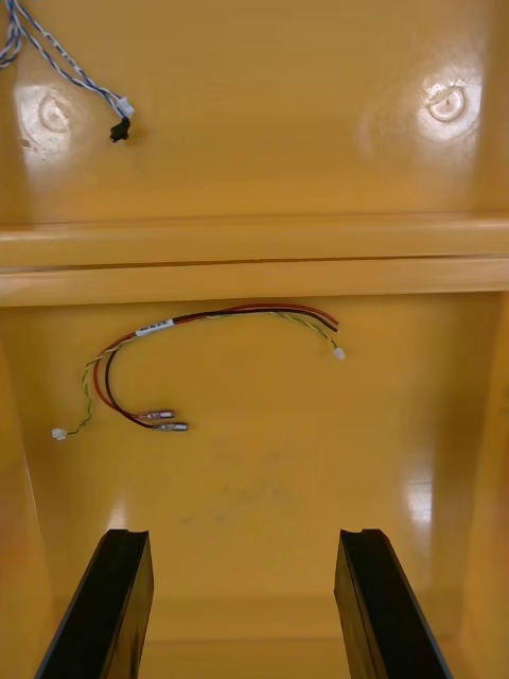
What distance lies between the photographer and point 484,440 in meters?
0.27

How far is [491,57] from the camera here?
21.5 centimetres

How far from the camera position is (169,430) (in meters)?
0.27

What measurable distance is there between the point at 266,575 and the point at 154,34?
0.34 m

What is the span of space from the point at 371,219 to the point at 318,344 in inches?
3.08

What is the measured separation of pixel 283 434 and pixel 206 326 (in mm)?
86

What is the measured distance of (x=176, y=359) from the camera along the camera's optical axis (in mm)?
257

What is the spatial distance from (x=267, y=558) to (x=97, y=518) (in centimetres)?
12.3

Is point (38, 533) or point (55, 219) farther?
point (38, 533)

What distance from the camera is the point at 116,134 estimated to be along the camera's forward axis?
0.21m

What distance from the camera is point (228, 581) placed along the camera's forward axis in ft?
0.98

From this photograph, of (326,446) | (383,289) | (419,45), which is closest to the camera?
(383,289)

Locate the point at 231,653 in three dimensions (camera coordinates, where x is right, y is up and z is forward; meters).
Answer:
(-0.010, -0.234, 0.309)

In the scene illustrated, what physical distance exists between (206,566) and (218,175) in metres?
0.26

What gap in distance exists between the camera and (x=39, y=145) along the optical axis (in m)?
0.23

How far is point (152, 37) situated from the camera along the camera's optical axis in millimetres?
211

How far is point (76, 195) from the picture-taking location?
0.23 meters

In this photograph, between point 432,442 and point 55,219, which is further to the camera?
point 432,442

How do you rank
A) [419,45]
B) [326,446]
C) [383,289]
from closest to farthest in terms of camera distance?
1. [383,289]
2. [419,45]
3. [326,446]

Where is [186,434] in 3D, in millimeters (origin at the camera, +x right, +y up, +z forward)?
(-38, -61, 269)

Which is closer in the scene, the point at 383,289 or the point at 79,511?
the point at 383,289

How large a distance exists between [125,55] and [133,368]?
170 millimetres

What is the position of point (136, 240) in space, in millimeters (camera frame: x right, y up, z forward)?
(-46, 42, 177)
